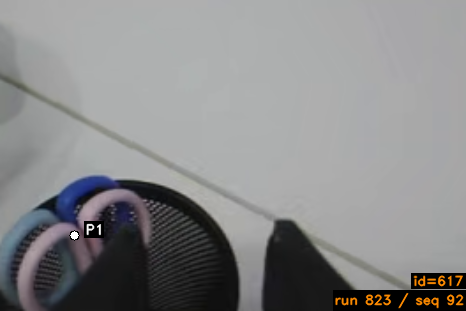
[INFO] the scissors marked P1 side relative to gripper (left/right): left
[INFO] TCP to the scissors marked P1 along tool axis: 5.6 centimetres
